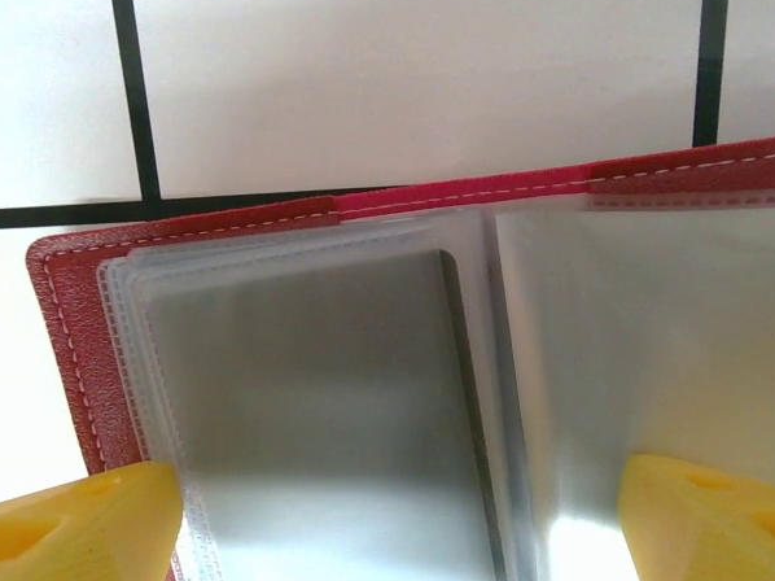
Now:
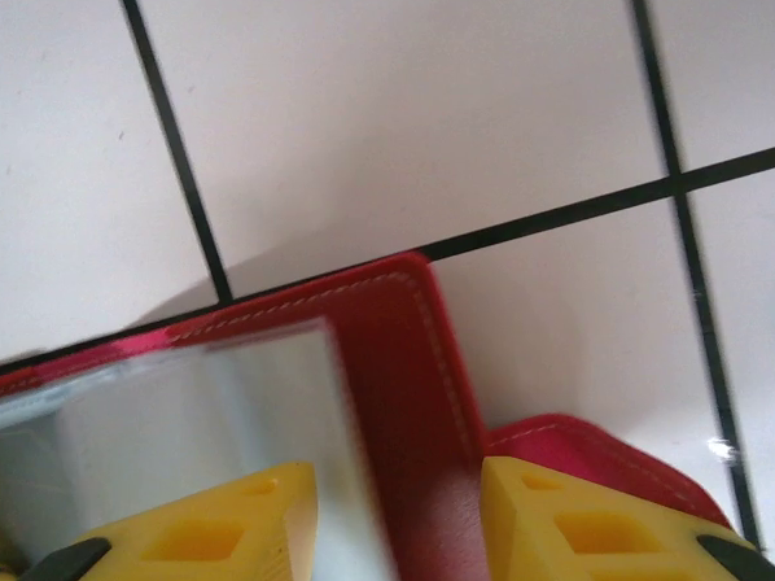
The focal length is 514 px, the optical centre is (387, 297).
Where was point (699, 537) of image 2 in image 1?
on the gripper
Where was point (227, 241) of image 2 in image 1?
[739, 89]
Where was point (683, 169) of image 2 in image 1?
out of view
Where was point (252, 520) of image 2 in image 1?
on the gripper
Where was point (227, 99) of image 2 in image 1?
out of view
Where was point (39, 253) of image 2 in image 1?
[454, 44]
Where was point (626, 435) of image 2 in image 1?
out of view
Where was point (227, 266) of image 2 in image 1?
[724, 123]
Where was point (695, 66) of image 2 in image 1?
out of view
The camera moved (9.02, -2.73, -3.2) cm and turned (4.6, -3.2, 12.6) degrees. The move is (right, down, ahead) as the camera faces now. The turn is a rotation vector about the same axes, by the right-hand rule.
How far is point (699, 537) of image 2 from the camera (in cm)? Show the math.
Match in image 1: it moves with the camera, so can't triangulate
Estimated depth: about 6.2 cm
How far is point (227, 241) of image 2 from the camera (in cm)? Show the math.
Match in image 1: (739, 89)
Lens distortion: small
Without the rotation = (739, 89) rotated by (-4.6, 3.2, -12.6) degrees = (719, 54)
Parallax in x = 719 - 227 = 492 px
Pixels from centre = 719 - 387 = 332 px
Depth = (focal length * move right - pixels from centre * move ahead) / parallax = (514 * 9.02 - 332 * (-3.2)) / 492 = (4636.28 - (-1062.4)) / 492 = 5698.68 / 492 = 11.6 cm
